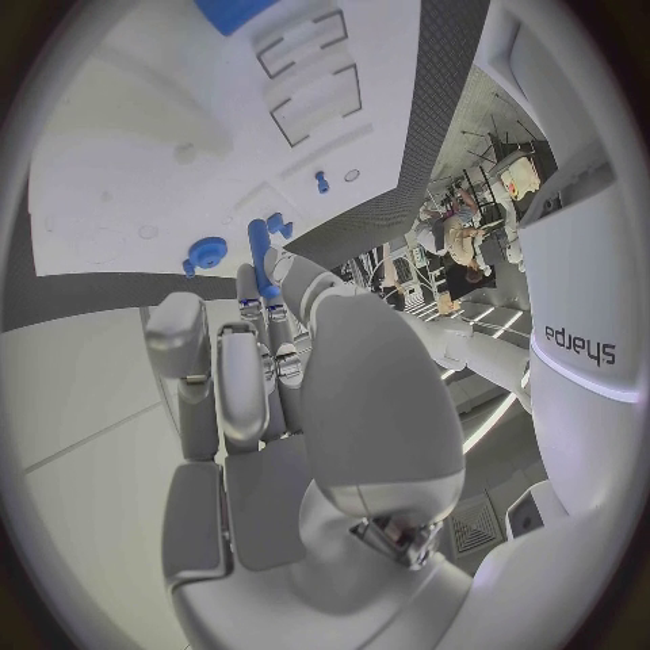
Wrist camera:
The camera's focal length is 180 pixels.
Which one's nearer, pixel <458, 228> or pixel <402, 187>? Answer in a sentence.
Between pixel <458, 228> and pixel <402, 187>, the one closer to the camera is pixel <402, 187>.
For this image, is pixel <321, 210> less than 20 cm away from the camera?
no
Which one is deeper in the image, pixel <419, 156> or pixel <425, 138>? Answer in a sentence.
Out of pixel <425, 138> and pixel <419, 156>, the one further from the camera is pixel <419, 156>.
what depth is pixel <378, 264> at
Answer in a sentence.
The distance between the camera and pixel <378, 264> comes out to 77.2 cm.
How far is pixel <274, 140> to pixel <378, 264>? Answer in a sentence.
Taking depth into account, pixel <274, 140> and pixel <378, 264> are 71.6 cm apart.
